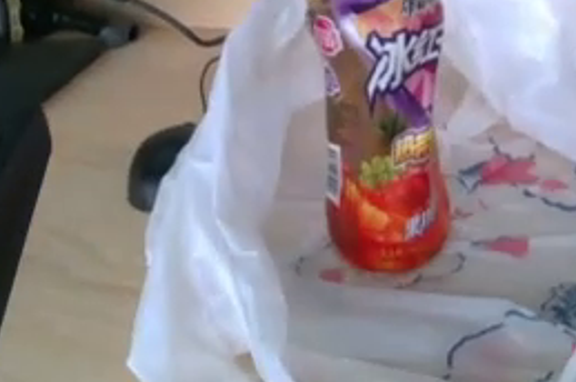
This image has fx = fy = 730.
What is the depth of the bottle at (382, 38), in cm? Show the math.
Actual size ≈ 5.6 cm
Edge pixels: (317, 40), (441, 37)
Size in pixels = √((441 − 317)² + (40 − 37)²) = 124 px
Distance from the camera = focal length × actual size / size in pixels = 730 × 5.6 / 124 = 33.0 cm
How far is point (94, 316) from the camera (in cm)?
38.3
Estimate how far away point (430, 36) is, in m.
0.324
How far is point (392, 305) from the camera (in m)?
0.353
